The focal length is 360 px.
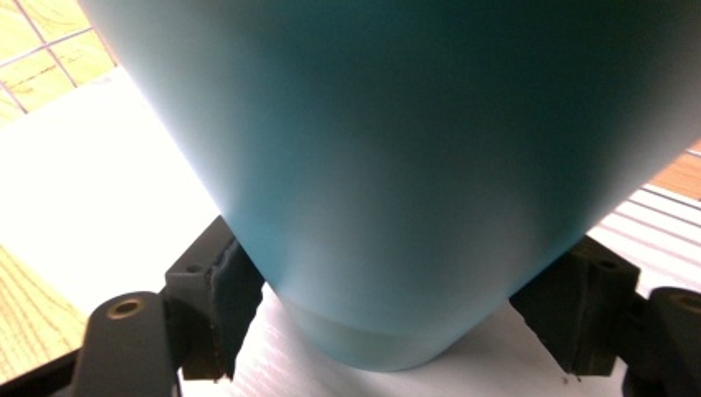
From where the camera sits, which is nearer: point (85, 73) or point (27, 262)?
point (27, 262)

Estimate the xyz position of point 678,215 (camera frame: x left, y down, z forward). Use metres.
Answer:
(-0.134, 0.007, 0.146)

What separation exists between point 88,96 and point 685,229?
284 mm

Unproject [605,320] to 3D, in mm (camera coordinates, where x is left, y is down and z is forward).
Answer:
(-50, 24, 69)

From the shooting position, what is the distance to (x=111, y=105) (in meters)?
0.18

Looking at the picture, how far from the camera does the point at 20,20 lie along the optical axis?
277mm

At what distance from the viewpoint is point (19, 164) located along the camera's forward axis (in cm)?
15.9

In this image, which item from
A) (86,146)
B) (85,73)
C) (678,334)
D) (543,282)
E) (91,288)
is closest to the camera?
(678,334)

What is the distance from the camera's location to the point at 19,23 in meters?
0.27

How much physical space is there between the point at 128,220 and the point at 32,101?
14.4 centimetres

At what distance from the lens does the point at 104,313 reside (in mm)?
61

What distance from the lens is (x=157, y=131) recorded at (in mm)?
173

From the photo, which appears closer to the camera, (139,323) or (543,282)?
(139,323)

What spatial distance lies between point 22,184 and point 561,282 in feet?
0.66

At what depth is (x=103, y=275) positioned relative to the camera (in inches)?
4.98

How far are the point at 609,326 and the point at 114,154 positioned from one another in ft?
0.62

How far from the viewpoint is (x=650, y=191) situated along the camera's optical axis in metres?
0.16
